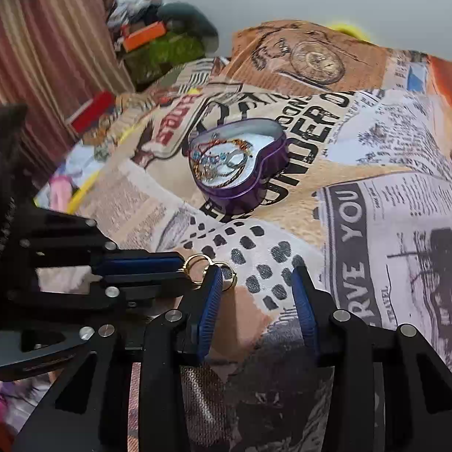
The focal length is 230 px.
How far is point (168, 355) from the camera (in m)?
0.058
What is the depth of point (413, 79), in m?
0.394
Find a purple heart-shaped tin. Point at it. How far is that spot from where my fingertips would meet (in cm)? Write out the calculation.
Where the fingertips would meet: at (255, 279), depth ≈ 12.9 cm
Purple heart-shaped tin: at (239, 165), depth ≈ 20.7 cm
Ahead = object depth - fingertip depth = 20.7 - 12.9 = 7.8 cm
Right of the fingertips ≈ -1.4 cm
Down from the fingertips ≈ -8.4 cm
Total distance = √(ahead² + right² + down²) = √(7.8² + (-1.4)² + (-8.4)²) = 11.5 cm
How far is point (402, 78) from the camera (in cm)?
40.7
